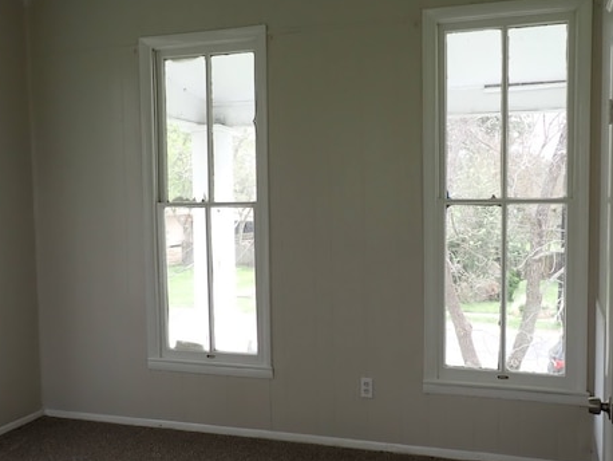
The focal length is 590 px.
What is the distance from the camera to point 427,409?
3161 mm

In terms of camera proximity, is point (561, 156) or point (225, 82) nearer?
point (561, 156)

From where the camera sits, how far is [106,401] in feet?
12.7

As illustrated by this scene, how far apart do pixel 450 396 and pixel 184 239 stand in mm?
1822

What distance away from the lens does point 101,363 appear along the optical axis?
3.85 metres

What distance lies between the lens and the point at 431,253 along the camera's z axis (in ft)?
10.2

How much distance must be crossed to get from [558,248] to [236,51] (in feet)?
6.94

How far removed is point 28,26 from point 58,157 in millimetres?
862

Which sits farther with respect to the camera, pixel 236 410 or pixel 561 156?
pixel 236 410

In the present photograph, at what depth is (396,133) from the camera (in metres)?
3.11

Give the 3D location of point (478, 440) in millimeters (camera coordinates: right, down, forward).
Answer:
(920, 1120, 3076)

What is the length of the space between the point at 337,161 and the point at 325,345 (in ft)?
3.41

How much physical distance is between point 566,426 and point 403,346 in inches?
36.1

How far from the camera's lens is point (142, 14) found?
3.60 metres

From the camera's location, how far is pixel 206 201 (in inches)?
141

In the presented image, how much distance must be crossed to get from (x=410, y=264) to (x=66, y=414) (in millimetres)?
2511

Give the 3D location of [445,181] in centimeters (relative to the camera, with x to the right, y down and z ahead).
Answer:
(74, -26, 310)

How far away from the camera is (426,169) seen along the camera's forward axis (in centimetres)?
306

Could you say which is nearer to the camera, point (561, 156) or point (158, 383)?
point (561, 156)

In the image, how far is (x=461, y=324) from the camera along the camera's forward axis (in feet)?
10.2

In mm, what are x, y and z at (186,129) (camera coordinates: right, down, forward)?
(-723, -613, 3606)
